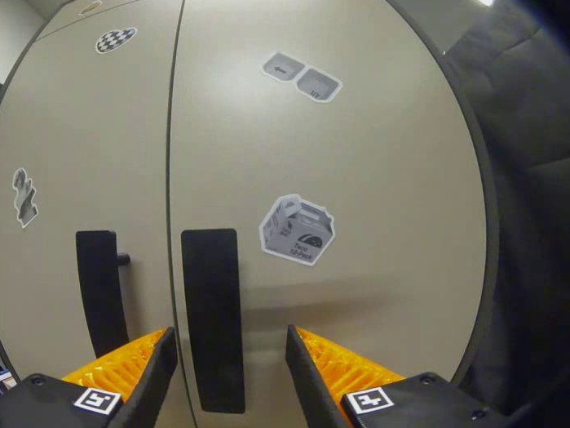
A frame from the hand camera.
<question>How much further from the camera does pixel (419, 169) appear to be than pixel (222, 313)?</question>
<answer>5.0cm</answer>
<question>Could you estimate how far pixel (97, 379) is from the camera?</question>
<answer>6.5cm</answer>
<question>Let me know the depth of pixel (173, 281).</question>
<answer>15.9cm</answer>
